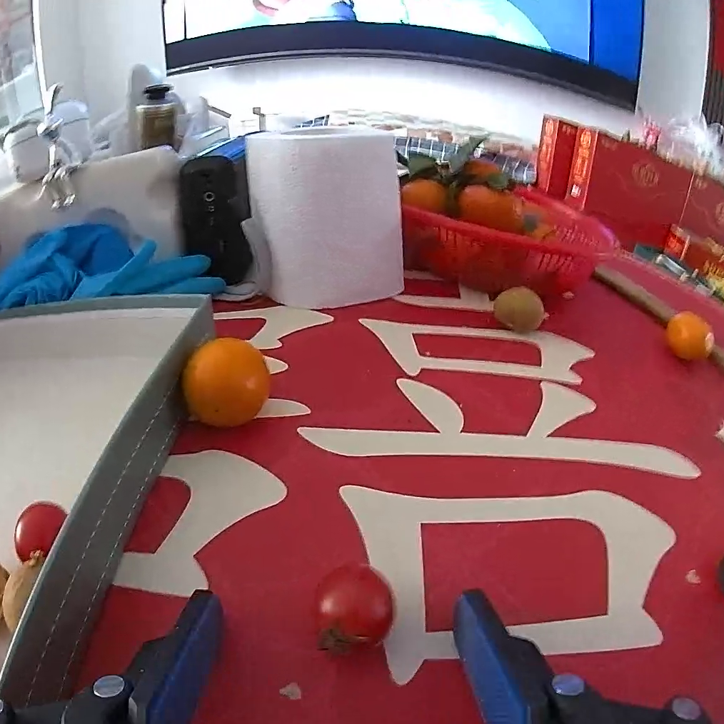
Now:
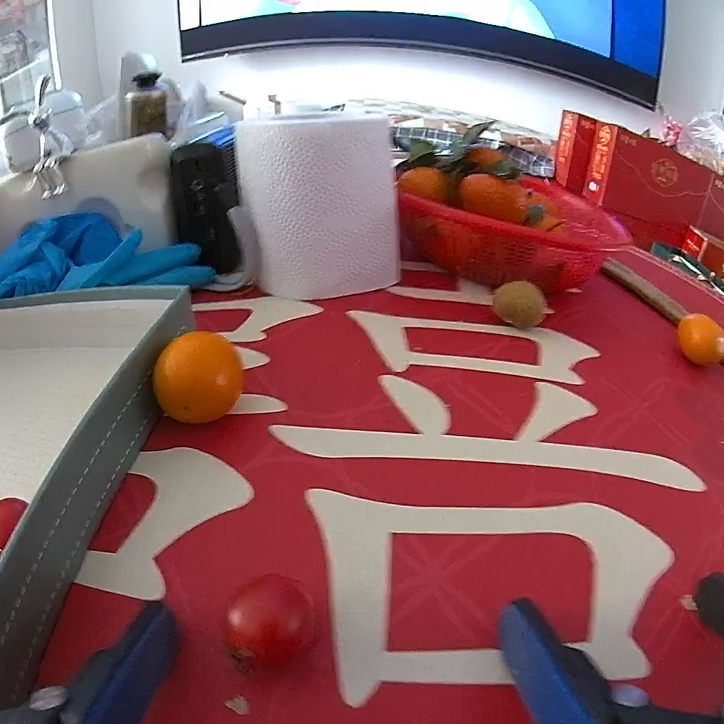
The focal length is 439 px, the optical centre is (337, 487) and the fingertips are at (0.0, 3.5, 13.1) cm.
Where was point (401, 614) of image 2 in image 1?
[437, 597]
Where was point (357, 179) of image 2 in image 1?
[365, 192]
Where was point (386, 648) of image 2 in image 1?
[426, 629]
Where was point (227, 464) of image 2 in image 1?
[259, 465]
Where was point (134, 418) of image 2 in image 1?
[165, 422]
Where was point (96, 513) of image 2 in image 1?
[132, 514]
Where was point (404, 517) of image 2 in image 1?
[431, 509]
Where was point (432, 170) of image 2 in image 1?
[431, 182]
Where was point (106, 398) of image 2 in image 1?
[140, 402]
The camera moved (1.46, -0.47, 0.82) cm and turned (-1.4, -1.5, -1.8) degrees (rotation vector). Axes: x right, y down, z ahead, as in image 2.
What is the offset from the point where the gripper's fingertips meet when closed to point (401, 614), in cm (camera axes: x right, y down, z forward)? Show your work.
Same point in image 1: (437, 597)
Lens distortion: small
Corrected for the turn = (437, 597) rotated by (1.4, 1.5, 1.8) degrees = (445, 590)
Shift in x = 445 − 401 = 44 px
Pixels from centre = 445 − 337 = 108 px
Depth = (focal length × move right − pixels from centre × move ahead) ÷ shift = (439 × 1.46 − 108 × 0.82) ÷ 44 = (640.94 − 88.56) ÷ 44 = 552.38 ÷ 44 = 12.6 cm
Right of the camera ≈ 1.9 cm
Down from the camera ≈ 3.8 cm
Offset = (right, down, depth) − fingertips = (1.9, 3.8, 12.6) − (0.0, 3.5, 13.1) = (1.9, 0.3, -0.5) cm
If I closed now, would that point be between the fingertips? yes
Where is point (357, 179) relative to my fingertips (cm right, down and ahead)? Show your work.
Same point in image 1: (365, 192)
Lens distortion: too large to triangulate
Estimated depth ≈ 17.2 cm
Right of the camera ≈ 1.0 cm
Down from the camera ≈ -14.7 cm
Offset = (right, down, depth) − fingertips = (1.0, -14.7, 17.2) − (0.0, 3.5, 13.1) = (1.0, -18.2, 4.1) cm
If I closed now, would that point be between the fingertips? no
